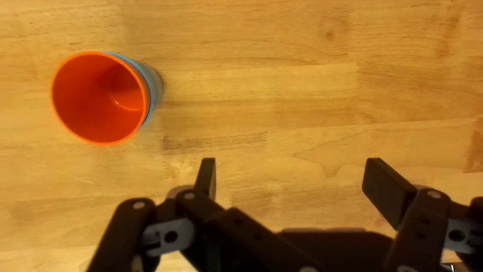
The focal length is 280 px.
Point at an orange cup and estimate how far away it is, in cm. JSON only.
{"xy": [99, 99], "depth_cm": 28.9}
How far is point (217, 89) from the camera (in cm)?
32.9
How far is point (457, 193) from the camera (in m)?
0.375
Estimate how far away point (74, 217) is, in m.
0.374
